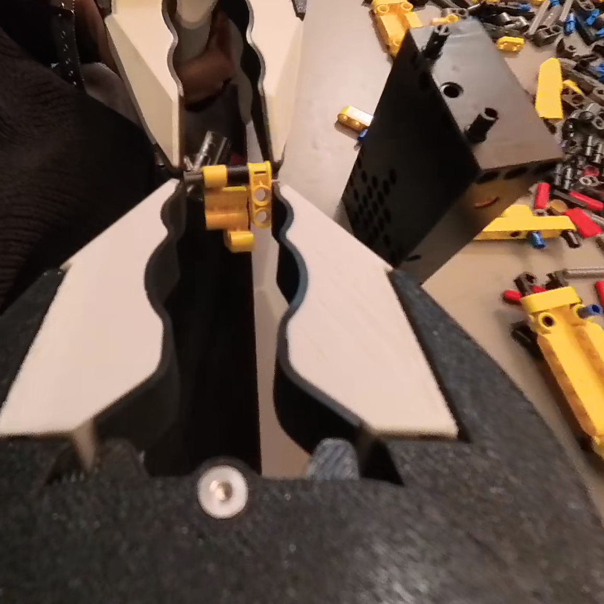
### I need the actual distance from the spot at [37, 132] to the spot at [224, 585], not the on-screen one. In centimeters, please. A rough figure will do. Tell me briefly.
Best guess: 25 cm.

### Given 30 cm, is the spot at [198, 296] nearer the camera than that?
Yes

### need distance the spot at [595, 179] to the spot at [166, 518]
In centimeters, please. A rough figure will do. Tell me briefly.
About 27 cm apart.

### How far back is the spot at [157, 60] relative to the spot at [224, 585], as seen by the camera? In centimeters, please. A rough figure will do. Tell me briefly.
Approximately 8 cm.

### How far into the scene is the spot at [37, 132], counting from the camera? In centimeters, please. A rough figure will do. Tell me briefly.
Around 21 cm.

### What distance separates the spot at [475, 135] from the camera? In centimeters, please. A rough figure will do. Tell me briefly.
Looks like 12 cm.

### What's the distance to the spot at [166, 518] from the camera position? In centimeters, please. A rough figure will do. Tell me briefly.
Looks like 5 cm.

